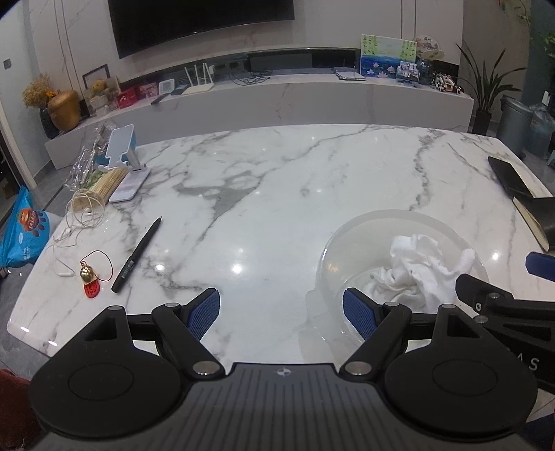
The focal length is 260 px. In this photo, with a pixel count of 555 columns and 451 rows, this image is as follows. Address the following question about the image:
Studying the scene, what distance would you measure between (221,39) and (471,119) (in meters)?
1.621

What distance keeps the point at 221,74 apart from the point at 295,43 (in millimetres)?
467

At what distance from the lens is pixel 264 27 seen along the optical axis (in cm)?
110.0

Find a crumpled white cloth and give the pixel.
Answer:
[416, 271]

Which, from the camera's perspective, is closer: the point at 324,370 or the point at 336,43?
the point at 324,370

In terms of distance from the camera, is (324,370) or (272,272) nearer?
(324,370)

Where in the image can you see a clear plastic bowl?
(361,232)

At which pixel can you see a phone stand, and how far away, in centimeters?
(120, 149), 37.0 centimeters

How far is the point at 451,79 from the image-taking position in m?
1.154

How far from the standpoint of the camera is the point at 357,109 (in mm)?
1225

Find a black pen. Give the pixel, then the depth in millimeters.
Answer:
[137,255], 280 millimeters

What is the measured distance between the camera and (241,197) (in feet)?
1.154

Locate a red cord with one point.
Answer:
[88,278]

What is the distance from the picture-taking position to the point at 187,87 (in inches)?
49.85

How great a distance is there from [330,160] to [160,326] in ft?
1.286

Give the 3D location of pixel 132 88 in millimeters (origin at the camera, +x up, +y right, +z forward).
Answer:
(914, -951, 1257)

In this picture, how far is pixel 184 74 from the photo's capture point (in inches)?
49.35

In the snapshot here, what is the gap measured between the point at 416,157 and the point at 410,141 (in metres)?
0.068

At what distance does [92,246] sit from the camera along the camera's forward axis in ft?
0.956

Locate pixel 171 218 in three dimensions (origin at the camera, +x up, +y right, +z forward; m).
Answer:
(0.020, -0.150, 0.328)

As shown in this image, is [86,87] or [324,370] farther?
[86,87]

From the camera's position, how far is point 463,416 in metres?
0.035
